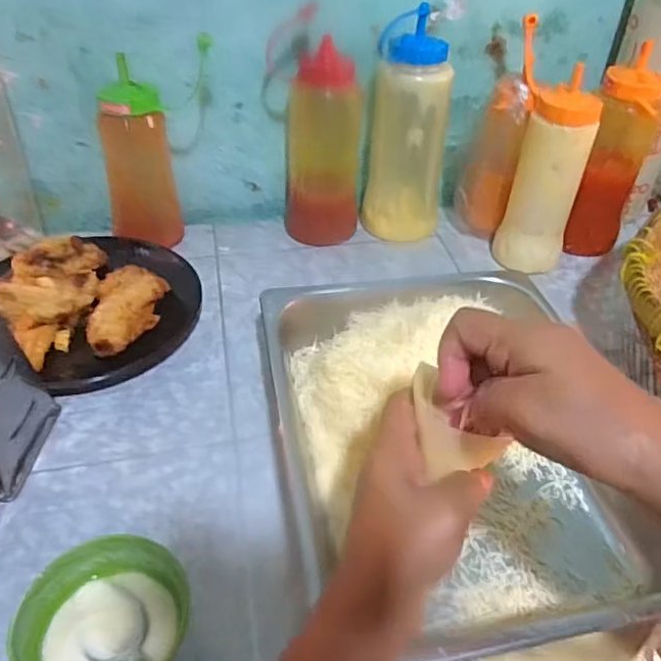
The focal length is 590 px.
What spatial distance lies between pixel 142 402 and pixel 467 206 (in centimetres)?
42.9

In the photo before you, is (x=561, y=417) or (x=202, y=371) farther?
(x=202, y=371)

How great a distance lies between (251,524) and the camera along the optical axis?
436 millimetres

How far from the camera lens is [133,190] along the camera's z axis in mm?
634

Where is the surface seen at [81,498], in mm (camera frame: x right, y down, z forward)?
(-185, 123, 447)

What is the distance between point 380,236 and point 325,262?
0.086 meters

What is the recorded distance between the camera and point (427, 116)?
1.999 ft

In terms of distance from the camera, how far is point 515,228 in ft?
2.130

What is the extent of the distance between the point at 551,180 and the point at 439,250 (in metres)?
0.151

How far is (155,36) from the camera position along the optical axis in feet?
1.925

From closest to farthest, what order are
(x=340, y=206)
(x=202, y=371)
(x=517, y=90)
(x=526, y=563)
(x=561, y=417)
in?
(x=561, y=417)
(x=526, y=563)
(x=202, y=371)
(x=517, y=90)
(x=340, y=206)

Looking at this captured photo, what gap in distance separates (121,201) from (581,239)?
530mm

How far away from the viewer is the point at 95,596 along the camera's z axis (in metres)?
0.376

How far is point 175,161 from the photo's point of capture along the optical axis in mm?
684

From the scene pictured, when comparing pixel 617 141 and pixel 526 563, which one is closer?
pixel 526 563

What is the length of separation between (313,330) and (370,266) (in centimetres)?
16.9

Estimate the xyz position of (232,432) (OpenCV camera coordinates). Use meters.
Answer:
(-0.080, 0.083, 0.490)

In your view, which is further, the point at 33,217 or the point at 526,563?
the point at 33,217

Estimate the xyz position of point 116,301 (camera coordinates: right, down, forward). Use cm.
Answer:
(-19.9, -2.7, 55.3)

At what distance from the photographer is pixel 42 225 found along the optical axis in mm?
671

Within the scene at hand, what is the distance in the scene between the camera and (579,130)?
1.859 feet

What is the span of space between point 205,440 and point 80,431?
3.94 inches

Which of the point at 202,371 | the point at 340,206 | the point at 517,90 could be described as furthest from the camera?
the point at 340,206
